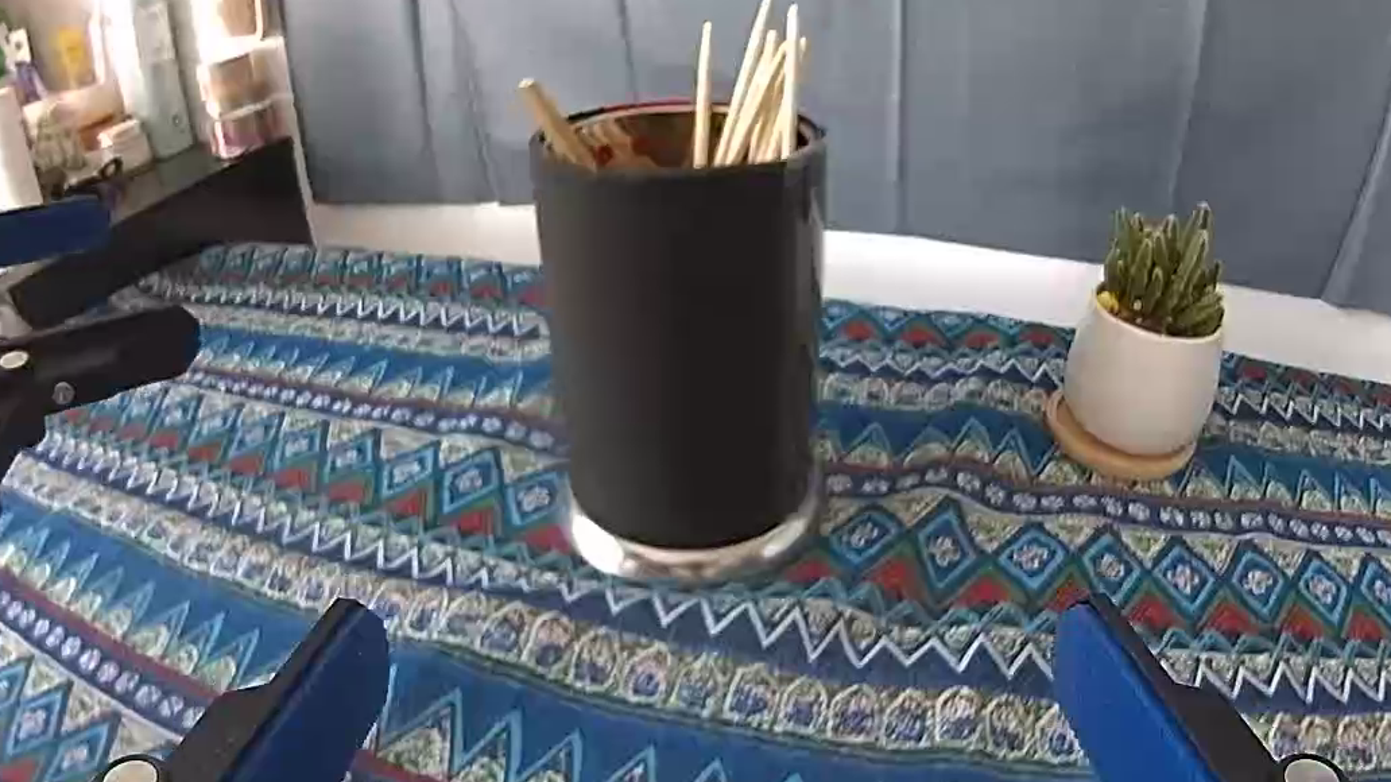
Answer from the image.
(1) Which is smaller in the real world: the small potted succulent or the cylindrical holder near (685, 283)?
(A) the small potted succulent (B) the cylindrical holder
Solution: A
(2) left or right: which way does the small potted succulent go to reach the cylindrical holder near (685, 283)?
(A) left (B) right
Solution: A
